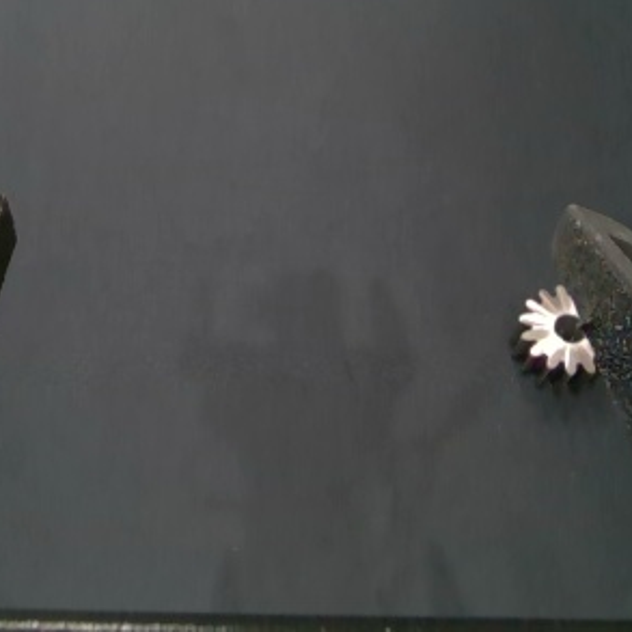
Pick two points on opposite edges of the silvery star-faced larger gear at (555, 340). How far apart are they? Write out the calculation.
Real span ~ 4.7 cm
Edge pixels: (540, 292), (567, 376)
Span in the image = sqrt((567 - 540)**2 + (376 - 292)**2) = 88 px
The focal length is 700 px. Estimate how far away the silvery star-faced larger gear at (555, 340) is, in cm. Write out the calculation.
Distance from the camera = focal length * real span / span in the image = 700 * 4.7 / 88 = 37.4 cm
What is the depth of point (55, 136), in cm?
53.4
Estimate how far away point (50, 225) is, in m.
0.50
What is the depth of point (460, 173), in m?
0.46
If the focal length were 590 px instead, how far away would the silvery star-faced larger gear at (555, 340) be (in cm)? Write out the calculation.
Distance from the camera = focal length * real span / span in the image = 590 * 4.7 / 88 = 31.5 cm
